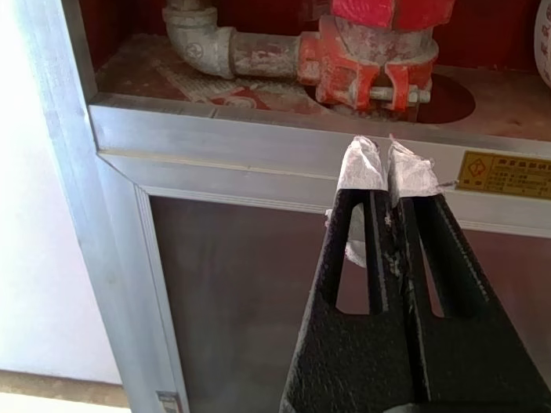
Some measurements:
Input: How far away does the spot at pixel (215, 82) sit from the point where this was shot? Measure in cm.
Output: 40.9
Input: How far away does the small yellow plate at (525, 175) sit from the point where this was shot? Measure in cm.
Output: 32.7
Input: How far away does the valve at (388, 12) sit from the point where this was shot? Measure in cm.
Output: 31.7
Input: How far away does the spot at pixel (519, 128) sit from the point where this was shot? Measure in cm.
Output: 35.8
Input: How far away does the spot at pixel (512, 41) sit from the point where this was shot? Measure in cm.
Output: 41.6
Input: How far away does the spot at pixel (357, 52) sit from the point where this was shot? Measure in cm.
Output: 34.9
